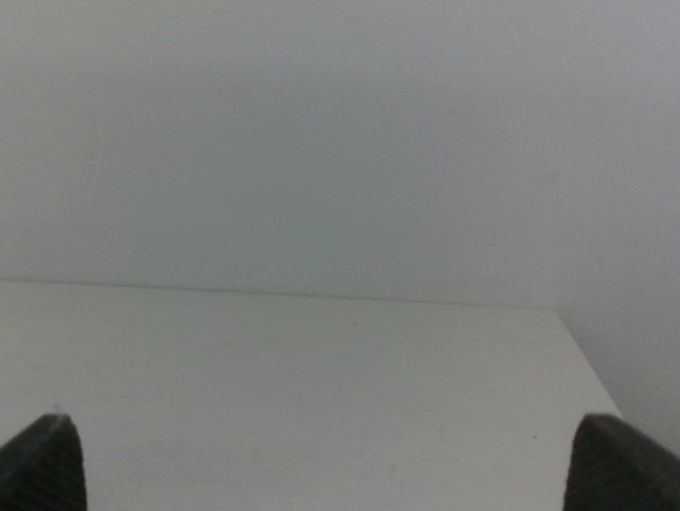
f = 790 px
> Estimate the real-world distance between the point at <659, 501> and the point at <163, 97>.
0.570 m
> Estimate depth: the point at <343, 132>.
0.625 m
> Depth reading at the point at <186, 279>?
0.672 m
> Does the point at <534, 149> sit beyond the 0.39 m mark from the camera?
yes
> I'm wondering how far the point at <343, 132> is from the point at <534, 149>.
0.149 m
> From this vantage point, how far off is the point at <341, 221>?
0.653 m
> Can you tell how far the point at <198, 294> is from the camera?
0.654 m
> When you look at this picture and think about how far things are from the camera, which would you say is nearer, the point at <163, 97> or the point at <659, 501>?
the point at <659, 501>
